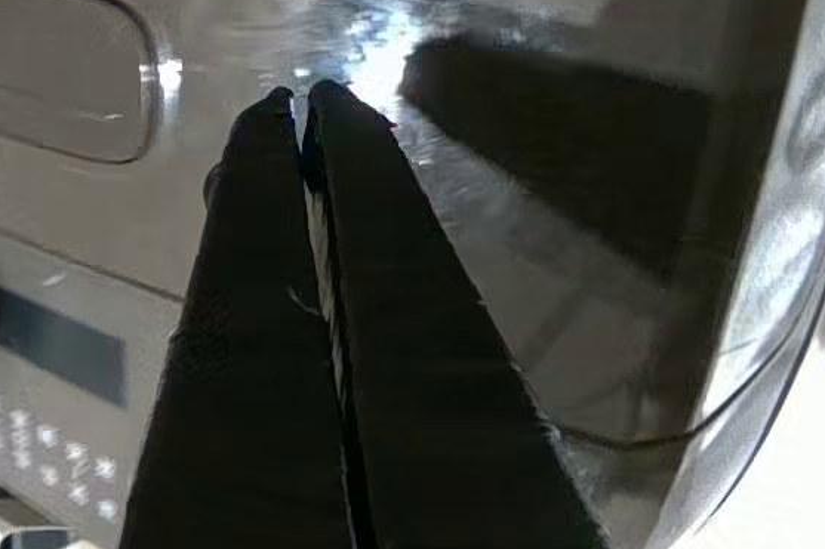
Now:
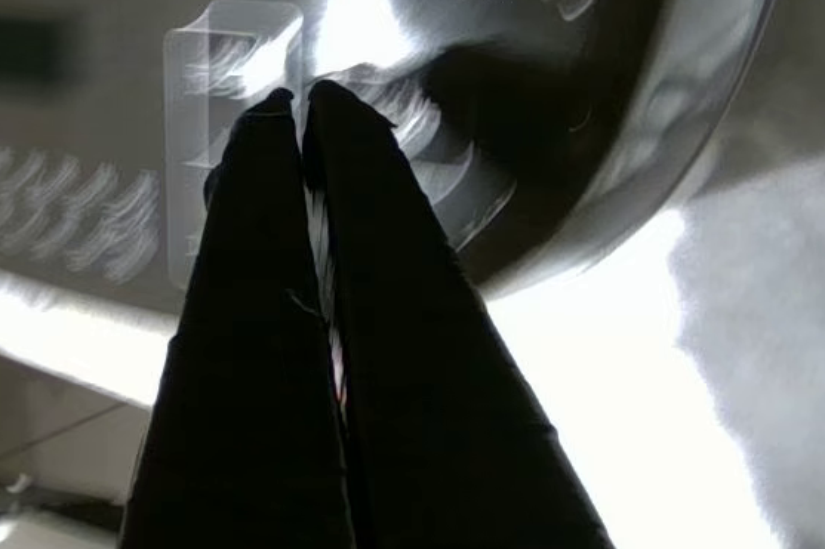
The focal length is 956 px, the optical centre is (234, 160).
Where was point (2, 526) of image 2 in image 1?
out of view
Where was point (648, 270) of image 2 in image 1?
hidden
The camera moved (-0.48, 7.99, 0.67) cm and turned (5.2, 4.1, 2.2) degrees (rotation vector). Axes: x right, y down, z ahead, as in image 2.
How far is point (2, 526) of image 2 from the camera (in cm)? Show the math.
Match in image 1: out of view, so can't triangulate
Depth by eye ≈ 49.0 cm
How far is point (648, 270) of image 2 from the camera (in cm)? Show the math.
Match in image 1: hidden, so can't triangulate
Depth by eye ≈ 30.4 cm
